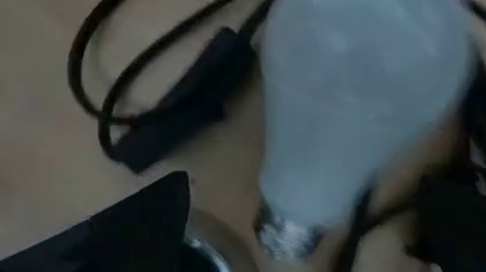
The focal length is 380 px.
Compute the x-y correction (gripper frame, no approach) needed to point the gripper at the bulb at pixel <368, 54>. Right by 0.013 m / up by 0.038 m
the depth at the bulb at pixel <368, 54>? 0.089 m
